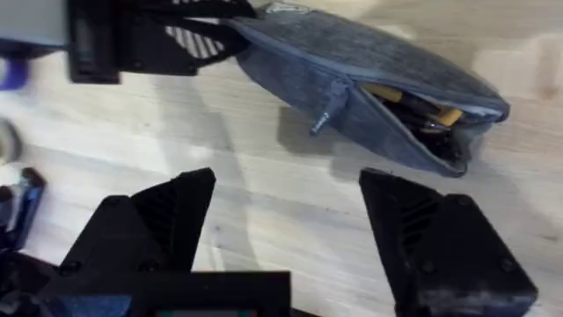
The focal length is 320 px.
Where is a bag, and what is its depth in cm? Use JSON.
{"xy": [318, 57], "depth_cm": 22.4}
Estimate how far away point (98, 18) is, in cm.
20.0
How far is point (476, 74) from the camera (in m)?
0.270
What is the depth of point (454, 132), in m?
0.261
